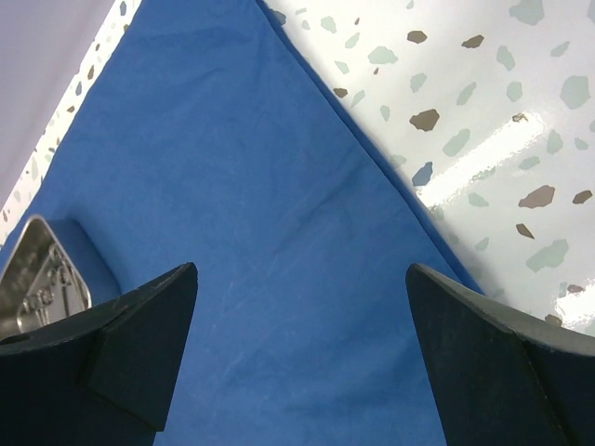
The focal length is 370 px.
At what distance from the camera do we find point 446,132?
247mm

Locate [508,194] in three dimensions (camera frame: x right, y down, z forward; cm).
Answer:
(13.0, -2.2, 23.2)

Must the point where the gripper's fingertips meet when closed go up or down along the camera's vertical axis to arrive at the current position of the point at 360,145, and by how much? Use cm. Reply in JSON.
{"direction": "up", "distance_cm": 7.9}

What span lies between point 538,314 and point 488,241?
55 millimetres

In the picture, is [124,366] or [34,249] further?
[34,249]

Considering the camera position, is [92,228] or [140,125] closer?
[140,125]

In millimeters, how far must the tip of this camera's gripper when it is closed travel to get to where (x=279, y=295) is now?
176

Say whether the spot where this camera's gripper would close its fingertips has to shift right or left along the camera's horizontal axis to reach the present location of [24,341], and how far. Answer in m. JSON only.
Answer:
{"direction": "left", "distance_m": 0.054}

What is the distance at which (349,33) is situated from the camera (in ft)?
0.90

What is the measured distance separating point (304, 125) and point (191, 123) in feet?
0.42

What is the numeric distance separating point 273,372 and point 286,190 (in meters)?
0.16

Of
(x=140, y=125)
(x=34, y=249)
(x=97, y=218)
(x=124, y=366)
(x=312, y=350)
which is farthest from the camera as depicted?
(x=34, y=249)

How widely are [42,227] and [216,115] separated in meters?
0.29

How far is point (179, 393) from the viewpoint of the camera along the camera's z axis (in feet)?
1.30

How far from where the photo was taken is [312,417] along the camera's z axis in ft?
1.01

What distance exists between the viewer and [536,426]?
2.73 inches

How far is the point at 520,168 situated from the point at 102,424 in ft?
0.81

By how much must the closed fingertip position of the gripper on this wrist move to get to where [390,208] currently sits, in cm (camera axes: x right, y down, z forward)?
(6.3, -3.2, 11.3)

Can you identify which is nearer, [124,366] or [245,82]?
[124,366]

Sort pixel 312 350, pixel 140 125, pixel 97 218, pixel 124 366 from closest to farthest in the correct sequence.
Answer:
pixel 124 366, pixel 312 350, pixel 140 125, pixel 97 218

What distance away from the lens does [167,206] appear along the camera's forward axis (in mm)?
380

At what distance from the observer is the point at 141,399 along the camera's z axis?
100 mm

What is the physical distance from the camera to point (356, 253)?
0.28 metres

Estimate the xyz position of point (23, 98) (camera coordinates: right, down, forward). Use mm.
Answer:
(-368, -171, 473)

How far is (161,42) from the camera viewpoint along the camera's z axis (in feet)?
1.19

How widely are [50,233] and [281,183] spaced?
344mm

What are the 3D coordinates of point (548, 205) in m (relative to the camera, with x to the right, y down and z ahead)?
(0.149, -0.014, 0.222)
